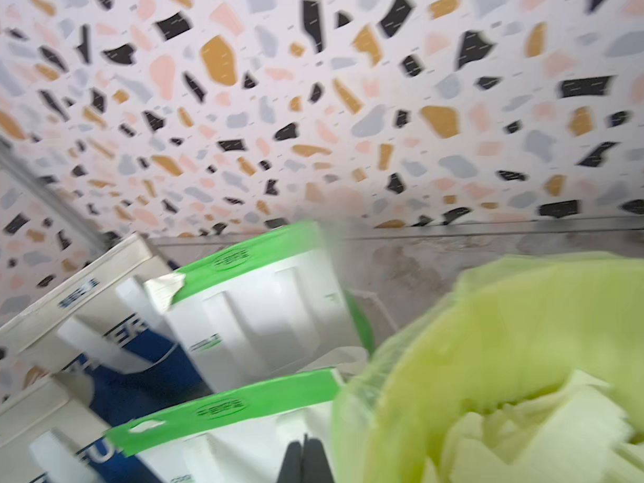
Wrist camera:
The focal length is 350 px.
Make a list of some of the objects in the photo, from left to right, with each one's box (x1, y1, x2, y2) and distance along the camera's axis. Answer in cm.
green and white bag: [124, 222, 375, 392]; 38.2 cm
white paper piece: [144, 271, 185, 315]; 36.7 cm

